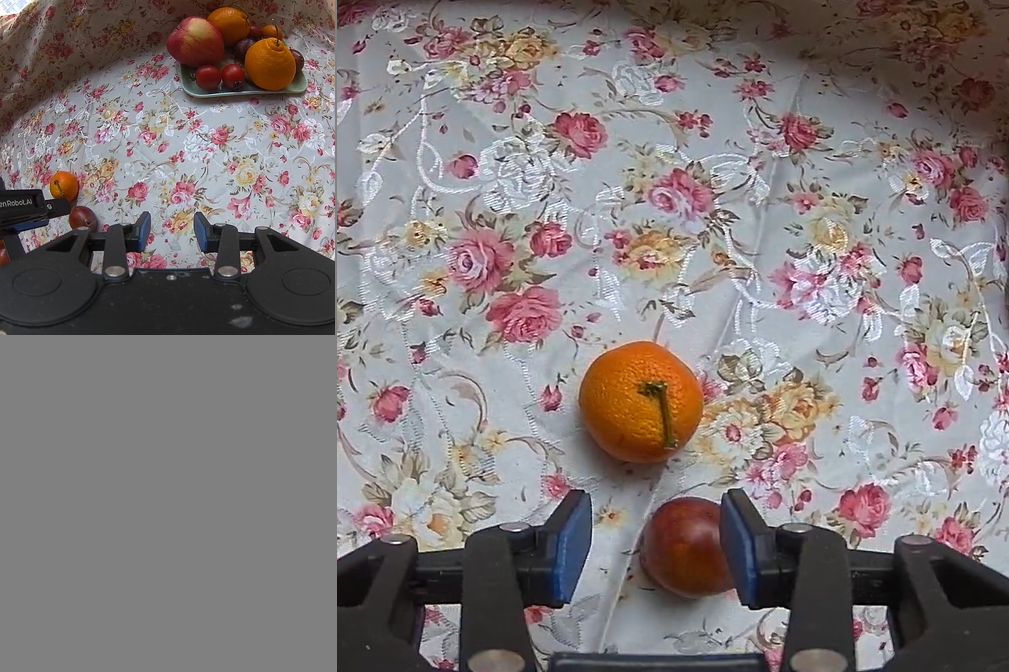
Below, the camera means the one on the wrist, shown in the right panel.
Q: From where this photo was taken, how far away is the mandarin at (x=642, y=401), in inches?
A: Around 7.1 in
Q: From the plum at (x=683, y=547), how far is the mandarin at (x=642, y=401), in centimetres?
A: Around 5.0 cm
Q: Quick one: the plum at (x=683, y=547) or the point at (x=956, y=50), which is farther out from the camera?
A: The point at (x=956, y=50)
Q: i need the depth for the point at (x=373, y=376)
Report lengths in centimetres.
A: Around 19.4 cm
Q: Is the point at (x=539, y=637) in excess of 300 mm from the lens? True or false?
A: False
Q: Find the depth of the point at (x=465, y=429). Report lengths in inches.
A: Around 7.7 in
